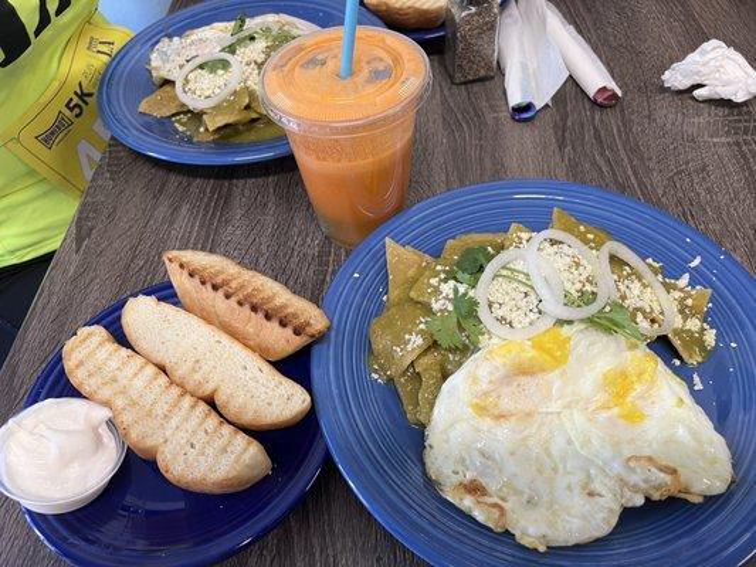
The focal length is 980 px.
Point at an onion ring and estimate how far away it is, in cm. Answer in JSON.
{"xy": [646, 275], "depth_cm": 55.9}
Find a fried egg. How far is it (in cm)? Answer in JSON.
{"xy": [569, 435], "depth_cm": 47.9}
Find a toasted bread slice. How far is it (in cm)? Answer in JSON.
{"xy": [163, 417], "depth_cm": 52.9}
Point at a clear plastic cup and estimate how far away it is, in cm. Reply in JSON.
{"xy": [351, 122], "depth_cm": 57.1}
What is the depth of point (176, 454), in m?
0.516
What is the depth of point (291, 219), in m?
0.678
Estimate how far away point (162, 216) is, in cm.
68.3
